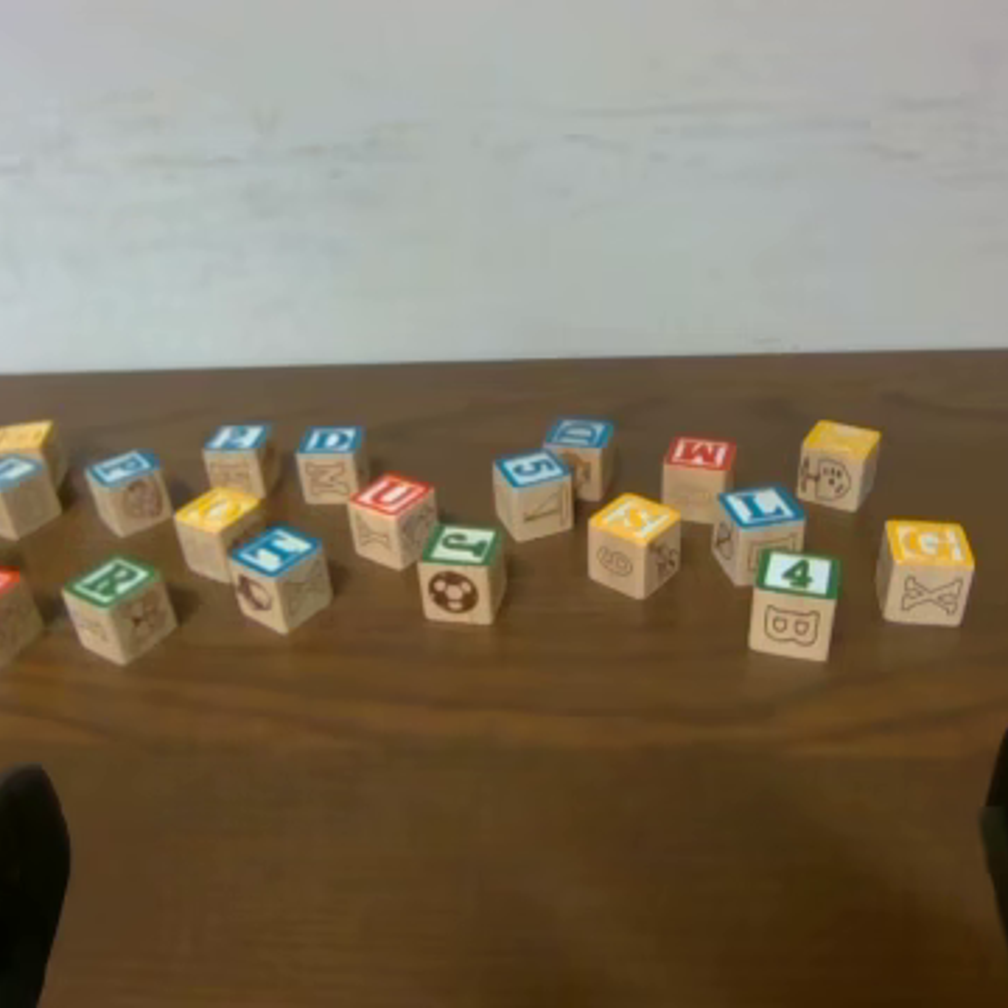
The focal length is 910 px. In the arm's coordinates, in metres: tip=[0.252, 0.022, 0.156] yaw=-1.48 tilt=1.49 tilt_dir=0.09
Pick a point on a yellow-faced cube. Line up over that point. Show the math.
Yellow-faced cube: at (838, 457)
Going straight down, the gripper lands: below the picture
Gap right in the picture: about 0.151 m
Gap up in the picture: about 0.320 m
Picture right, in the arm's axes = (cos(yaw), sin(yaw)) = (cos(-1.48), sin(-1.48)) = (0.091, -0.996)
Picture up, in the arm's axes = (-sin(yaw), cos(yaw)) = (0.996, 0.091)
Move = gap right * picture right + gap up * picture up = 0.151 * (0.091, -0.996) + 0.320 * (0.996, 0.091) = (0.332, -0.121) m
Goal = tip + move = (0.252, 0.022) + (0.332, -0.121) = (0.584, -0.099) m
Distance to move = sqrt(0.332^2 + (-0.121)^2) = 0.353 m
Lined up already (within 0.02 m)? 0.353 >= 0.02, so no
